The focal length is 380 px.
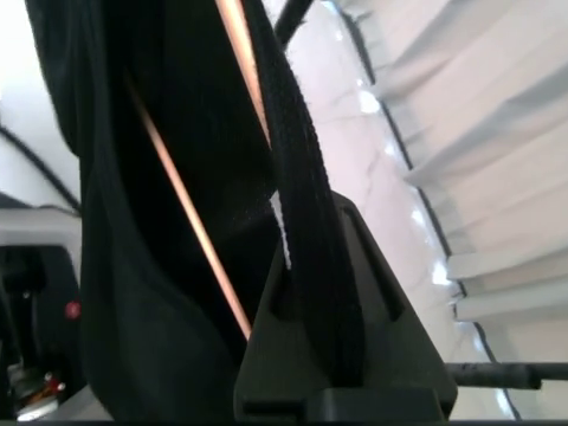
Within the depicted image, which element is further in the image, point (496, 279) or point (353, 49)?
point (353, 49)

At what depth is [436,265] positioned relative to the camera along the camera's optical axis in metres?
1.48

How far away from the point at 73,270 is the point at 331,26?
1.51 meters

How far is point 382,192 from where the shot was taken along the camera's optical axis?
150.9cm

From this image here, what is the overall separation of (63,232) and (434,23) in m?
1.35

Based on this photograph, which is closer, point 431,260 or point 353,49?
point 431,260

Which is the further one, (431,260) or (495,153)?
(431,260)

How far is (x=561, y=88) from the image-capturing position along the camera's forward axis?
1078 mm

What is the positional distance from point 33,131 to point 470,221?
4.802 feet

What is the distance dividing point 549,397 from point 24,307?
1.55 m

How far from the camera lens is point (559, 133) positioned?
113.0 cm

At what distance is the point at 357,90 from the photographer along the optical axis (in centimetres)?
165.3

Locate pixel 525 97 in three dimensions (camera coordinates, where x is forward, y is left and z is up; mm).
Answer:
(1153, -739, 352)

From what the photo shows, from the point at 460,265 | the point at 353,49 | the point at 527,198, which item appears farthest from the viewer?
the point at 353,49

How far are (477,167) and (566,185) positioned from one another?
0.949ft

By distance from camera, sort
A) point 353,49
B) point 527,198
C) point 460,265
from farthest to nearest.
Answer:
1. point 353,49
2. point 460,265
3. point 527,198

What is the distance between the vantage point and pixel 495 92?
1.26m

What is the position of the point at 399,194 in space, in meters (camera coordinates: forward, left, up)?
(1.538, -0.464, 0.073)

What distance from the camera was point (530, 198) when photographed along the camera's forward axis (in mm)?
1243

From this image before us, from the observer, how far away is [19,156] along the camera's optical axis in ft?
3.31

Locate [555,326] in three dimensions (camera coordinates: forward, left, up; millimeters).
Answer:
(1198, -865, -360)

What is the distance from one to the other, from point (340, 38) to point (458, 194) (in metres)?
0.87

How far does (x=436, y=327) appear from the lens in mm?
1388
